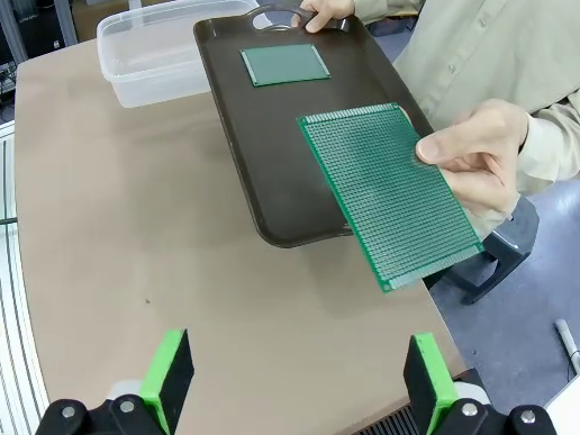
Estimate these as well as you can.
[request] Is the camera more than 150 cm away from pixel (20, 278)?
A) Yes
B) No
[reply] B)
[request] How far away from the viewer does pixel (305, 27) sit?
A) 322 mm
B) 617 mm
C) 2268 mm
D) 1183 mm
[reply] B)
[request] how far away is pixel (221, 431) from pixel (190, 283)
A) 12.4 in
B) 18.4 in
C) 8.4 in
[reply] C)
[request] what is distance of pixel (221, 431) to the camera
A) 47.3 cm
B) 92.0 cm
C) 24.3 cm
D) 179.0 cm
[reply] A)
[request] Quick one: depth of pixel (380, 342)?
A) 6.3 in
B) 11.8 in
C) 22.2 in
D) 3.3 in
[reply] C)
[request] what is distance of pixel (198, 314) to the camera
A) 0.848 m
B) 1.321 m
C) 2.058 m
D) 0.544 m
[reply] D)
